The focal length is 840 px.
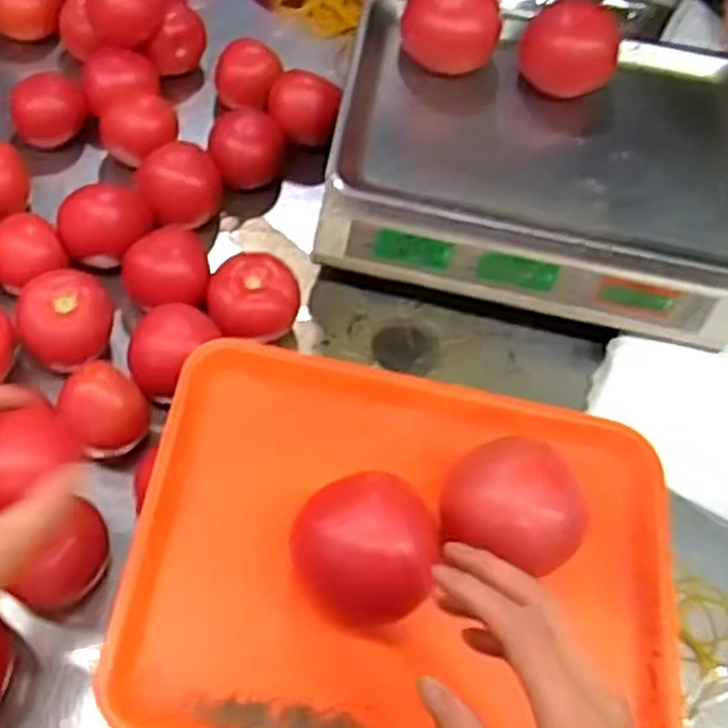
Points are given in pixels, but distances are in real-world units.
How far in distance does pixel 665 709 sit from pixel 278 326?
34.7cm

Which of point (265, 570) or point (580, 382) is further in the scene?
point (580, 382)

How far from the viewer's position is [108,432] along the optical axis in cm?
56.4

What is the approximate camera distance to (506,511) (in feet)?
1.54

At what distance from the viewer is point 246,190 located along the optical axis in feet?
2.44

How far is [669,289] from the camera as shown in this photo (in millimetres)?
670

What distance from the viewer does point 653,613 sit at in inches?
19.83

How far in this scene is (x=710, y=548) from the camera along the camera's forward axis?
661 mm

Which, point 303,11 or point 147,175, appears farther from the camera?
point 303,11

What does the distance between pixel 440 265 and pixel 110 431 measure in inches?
11.39

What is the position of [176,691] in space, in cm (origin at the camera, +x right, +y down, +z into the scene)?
(-9.7, 16.8, 43.6)

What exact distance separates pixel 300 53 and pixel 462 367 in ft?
1.72

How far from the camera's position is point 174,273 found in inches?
24.99

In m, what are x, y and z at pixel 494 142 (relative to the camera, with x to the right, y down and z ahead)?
(0.109, -0.189, 0.719)

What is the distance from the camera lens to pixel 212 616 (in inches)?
17.91

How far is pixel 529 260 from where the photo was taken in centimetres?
66.2

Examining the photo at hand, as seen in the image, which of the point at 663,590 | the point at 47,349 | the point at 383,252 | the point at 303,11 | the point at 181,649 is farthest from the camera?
the point at 303,11

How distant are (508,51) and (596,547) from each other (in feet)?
1.42

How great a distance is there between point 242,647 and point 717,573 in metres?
0.37

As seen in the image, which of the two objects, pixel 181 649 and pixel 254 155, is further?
pixel 254 155

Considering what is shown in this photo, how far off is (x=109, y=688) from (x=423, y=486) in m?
0.21

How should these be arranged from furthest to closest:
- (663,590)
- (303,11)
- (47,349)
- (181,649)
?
(303,11), (47,349), (663,590), (181,649)

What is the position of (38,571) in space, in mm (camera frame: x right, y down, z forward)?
(-203, 129, 510)
